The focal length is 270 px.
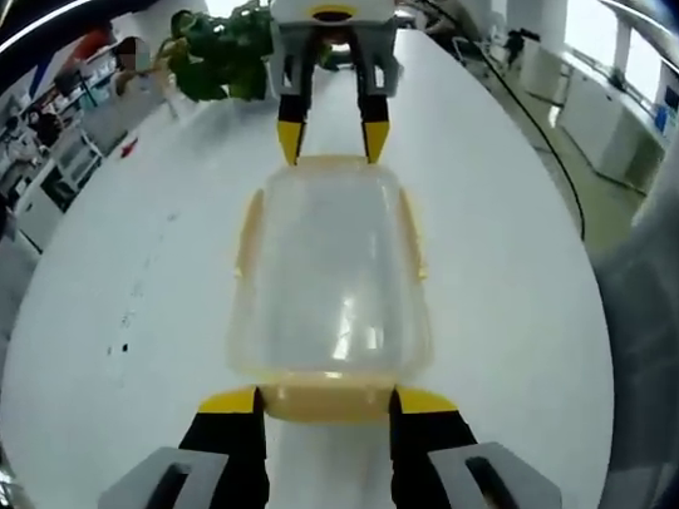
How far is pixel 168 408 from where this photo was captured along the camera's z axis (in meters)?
0.20

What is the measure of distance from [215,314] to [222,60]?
0.47 m

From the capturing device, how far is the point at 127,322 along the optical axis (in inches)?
9.98

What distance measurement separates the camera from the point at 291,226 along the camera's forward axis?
0.24m

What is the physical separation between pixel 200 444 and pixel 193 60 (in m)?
0.58

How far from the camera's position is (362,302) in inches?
7.83

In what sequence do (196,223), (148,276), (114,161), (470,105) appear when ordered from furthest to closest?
1. (114,161)
2. (470,105)
3. (196,223)
4. (148,276)

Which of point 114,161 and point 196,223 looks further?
point 114,161

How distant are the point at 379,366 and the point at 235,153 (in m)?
0.42

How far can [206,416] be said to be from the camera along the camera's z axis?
72 mm

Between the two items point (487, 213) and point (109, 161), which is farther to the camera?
point (109, 161)

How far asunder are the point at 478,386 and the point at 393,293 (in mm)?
118

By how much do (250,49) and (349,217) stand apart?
1.361 ft

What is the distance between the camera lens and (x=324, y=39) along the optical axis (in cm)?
17.5

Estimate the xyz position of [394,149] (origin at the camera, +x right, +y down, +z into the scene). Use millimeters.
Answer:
(85, -160, 380)

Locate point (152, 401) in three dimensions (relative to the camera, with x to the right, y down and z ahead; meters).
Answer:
(-0.196, 0.155, 0.198)

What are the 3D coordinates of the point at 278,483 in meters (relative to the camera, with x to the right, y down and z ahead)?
(-0.048, 0.190, 0.156)

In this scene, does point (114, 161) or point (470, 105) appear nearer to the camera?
point (470, 105)

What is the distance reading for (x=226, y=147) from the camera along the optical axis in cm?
44.8

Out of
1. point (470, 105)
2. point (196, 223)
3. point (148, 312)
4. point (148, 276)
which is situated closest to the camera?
point (148, 312)

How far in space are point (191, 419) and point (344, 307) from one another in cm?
18.6

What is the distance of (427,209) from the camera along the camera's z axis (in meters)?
0.30

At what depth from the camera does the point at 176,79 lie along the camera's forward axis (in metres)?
0.37
